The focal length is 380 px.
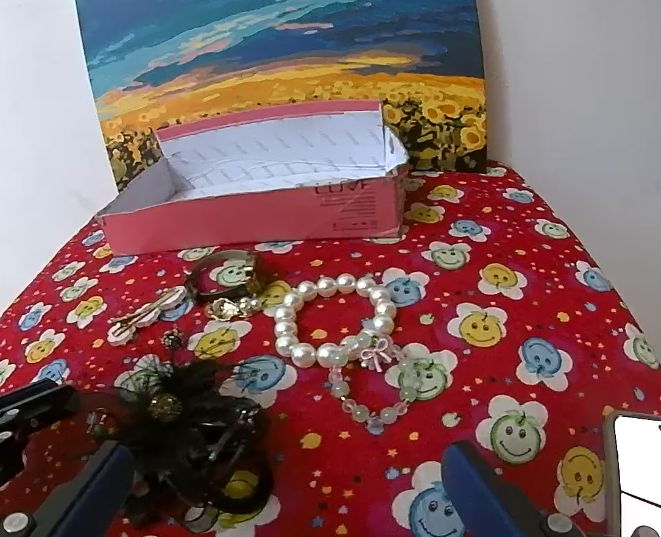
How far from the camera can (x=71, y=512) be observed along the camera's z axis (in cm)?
5.4

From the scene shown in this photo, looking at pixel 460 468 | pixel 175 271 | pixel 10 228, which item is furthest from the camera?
pixel 10 228

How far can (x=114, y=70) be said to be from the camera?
38.9 cm

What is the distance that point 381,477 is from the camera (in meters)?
0.139

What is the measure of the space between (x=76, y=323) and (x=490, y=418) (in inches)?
11.92

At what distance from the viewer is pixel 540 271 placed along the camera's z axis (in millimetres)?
251

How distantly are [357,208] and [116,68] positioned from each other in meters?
0.384

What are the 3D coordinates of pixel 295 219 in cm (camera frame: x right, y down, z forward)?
(-2.8, -3.9, 29.7)

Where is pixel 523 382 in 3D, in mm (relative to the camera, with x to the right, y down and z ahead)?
(105, 55, 174)

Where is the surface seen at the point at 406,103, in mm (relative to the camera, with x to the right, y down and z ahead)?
(91, -194, 401)

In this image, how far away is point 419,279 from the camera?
25.3cm

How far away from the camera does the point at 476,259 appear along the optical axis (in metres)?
0.266

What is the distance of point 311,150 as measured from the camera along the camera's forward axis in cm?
42.7

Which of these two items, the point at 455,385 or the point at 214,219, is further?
the point at 214,219

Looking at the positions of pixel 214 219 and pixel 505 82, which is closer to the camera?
pixel 214 219

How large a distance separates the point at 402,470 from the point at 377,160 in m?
0.356

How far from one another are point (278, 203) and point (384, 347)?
0.151m

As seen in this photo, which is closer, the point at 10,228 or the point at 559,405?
the point at 559,405

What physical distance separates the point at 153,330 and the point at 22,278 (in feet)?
2.347

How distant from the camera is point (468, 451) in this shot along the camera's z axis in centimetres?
9.2

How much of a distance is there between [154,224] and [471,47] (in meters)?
0.391

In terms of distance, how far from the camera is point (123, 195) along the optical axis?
0.355m

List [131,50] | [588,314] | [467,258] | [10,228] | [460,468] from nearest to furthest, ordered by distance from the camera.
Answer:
[460,468] < [588,314] < [467,258] < [131,50] < [10,228]
